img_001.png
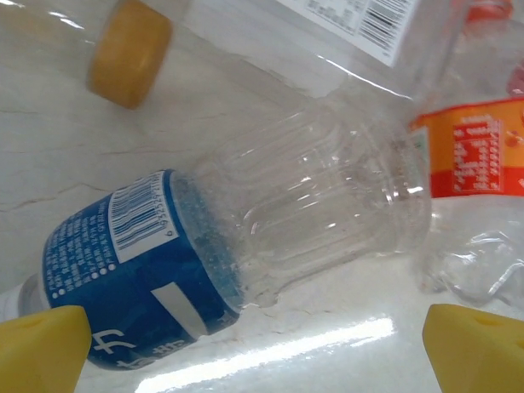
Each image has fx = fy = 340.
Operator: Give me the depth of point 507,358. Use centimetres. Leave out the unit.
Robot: 6.6
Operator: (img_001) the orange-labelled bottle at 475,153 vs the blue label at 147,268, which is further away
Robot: orange-labelled bottle
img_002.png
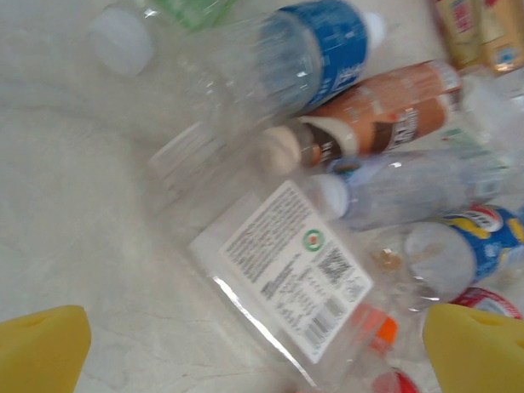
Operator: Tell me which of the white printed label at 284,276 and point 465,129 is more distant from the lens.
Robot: point 465,129
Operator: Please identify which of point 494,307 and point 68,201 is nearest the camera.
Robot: point 68,201
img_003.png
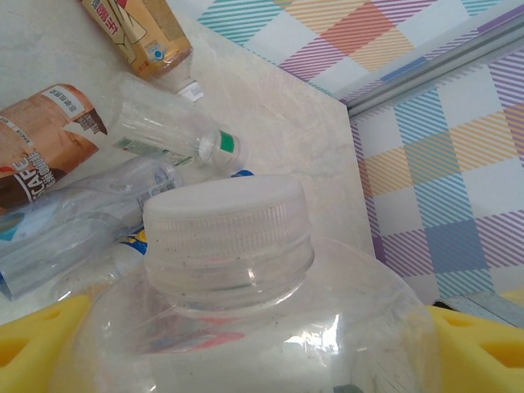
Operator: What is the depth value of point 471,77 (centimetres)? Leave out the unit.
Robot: 62.1
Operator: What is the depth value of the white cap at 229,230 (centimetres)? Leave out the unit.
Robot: 8.7
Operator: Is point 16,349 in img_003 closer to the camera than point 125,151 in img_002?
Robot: Yes
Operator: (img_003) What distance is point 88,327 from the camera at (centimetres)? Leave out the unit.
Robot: 7.4
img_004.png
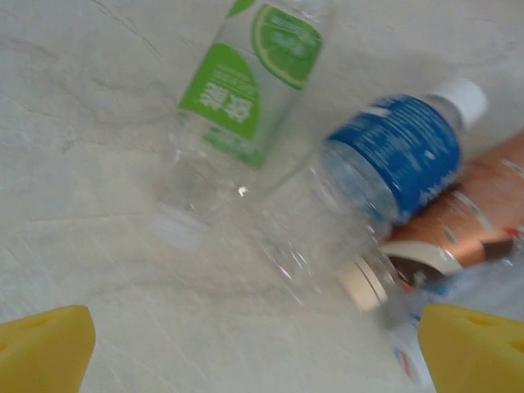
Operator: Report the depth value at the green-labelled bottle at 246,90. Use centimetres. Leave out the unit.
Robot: 16.9
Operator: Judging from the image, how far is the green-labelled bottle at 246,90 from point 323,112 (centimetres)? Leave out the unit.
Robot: 8.1
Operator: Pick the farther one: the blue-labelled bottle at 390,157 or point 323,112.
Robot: point 323,112
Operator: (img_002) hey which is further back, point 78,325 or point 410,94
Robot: point 410,94
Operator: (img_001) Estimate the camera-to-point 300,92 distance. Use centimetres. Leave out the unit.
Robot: 17.6
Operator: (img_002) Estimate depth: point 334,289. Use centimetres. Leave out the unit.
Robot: 19.3
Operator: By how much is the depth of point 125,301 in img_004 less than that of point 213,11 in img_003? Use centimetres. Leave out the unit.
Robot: 24.4
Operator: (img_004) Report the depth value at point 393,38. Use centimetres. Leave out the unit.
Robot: 24.3
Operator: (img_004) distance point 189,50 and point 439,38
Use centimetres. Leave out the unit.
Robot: 18.1
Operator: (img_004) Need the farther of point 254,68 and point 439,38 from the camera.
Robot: point 439,38
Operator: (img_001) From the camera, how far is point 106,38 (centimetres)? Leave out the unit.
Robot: 11.3
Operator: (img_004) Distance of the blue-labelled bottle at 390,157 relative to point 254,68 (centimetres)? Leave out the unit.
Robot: 8.1
